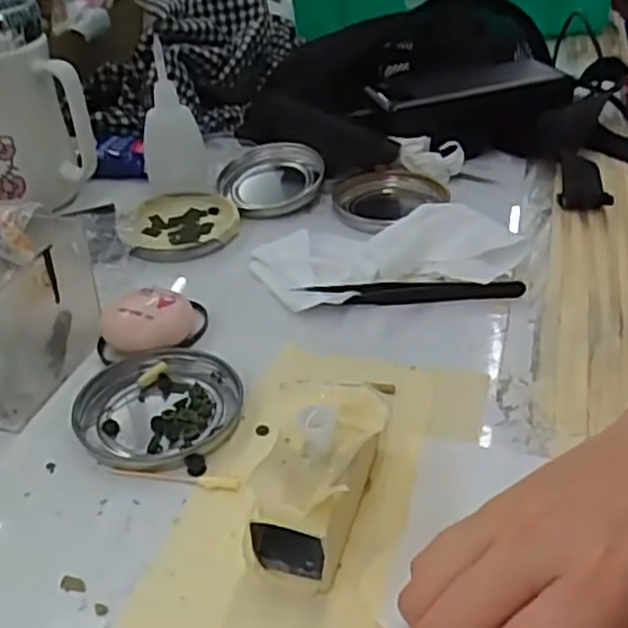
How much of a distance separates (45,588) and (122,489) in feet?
0.173

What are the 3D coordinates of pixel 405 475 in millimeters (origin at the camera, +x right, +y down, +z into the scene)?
(39, 69, 324)

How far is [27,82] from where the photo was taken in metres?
0.493

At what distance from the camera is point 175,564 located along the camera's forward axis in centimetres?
29.3

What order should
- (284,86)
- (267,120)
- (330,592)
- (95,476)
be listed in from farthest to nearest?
(284,86)
(267,120)
(95,476)
(330,592)

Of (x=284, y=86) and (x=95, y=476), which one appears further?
(x=284, y=86)

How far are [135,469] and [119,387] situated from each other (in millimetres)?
62

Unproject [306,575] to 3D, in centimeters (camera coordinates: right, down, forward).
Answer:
(-0.3, 9.9, 28.3)

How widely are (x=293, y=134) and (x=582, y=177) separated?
21.0 centimetres

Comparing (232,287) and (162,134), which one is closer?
(232,287)

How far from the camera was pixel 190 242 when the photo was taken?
50.0 cm

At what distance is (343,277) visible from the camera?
0.445 metres

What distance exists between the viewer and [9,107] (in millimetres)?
496

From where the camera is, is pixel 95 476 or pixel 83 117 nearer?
pixel 95 476

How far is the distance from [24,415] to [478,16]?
20.73 inches

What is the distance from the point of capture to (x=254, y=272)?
0.464 metres

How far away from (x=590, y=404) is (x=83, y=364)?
253mm

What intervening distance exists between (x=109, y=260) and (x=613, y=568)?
1.175ft

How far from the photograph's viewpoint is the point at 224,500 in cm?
31.7

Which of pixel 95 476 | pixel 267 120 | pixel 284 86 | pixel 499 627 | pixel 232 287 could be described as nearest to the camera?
pixel 499 627

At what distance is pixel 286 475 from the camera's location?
28.6 centimetres

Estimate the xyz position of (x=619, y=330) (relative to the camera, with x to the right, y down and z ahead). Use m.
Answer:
(0.158, 0.009, 0.397)

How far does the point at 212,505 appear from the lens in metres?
0.315
